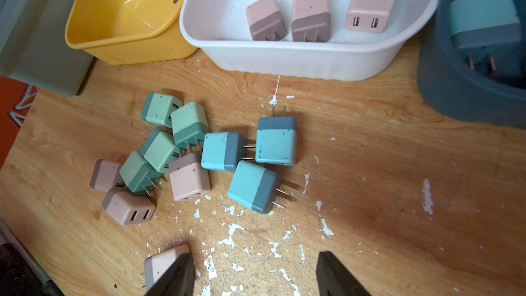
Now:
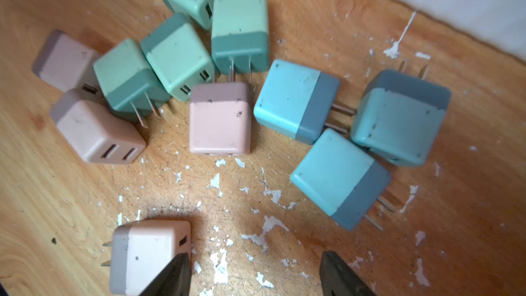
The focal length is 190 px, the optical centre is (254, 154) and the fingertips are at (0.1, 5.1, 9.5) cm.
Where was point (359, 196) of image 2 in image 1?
[262, 192]
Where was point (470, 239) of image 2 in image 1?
[348, 195]
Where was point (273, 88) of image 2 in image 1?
[207, 149]
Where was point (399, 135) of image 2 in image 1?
[273, 150]
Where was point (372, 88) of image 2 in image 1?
[257, 130]
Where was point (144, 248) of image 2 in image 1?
[161, 265]
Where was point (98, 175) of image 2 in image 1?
[133, 235]
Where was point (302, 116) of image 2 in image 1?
[224, 159]
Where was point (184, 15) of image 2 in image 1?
[159, 127]
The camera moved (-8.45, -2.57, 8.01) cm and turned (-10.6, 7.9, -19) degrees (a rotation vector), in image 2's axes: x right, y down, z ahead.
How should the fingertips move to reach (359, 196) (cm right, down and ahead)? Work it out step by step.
Same point in image 1: (262, 192)
Lens distortion: small
With the camera's turn undone = (262, 192) rotated by (10.6, -7.9, 19) degrees = (229, 153)
Parallax in x = 229 - 359 = -130 px
Pixels from centre = 229 - 254 = -25 px
Depth = (focal length · move right - pixels from centre · move ahead) / parallax = (190 · (-8.45) - (-25) · 8.01) / (-130) = (-1605.5 - (-200.25)) / (-130) = -1405.25 / (-130) = 10.8 cm
Right of the camera ≈ 6.0 cm
Down from the camera ≈ 2.2 cm
Offset = (right, down, depth) - fingertips = (6.0, 2.2, 10.8) - (0.1, 5.1, 9.5) = (5.9, -2.9, 1.3) cm
Between the fingers? no
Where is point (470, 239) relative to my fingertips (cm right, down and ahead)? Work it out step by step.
Same point in image 1: (348, 195)
Lens distortion: small
With the camera's turn undone = (348, 195) rotated by (10.6, -7.9, 19) degrees = (304, 180)
Parallax in x = 304 - 470 = -166 px
Pixels from centre = 304 - 254 = 50 px
Depth = (focal length · move right - pixels from centre · move ahead) / parallax = (190 · (-8.45) - 50 · 8.01) / (-166) = (-1605.5 - 400.5) / (-166) = -2006 / (-166) = 12.1 cm
Right of the camera ≈ 13.8 cm
Down from the camera ≈ 5.1 cm
Offset = (right, down, depth) - fingertips = (13.8, 5.1, 12.1) - (0.1, 5.1, 9.5) = (13.7, 0.0, 2.6) cm
Between the fingers? no
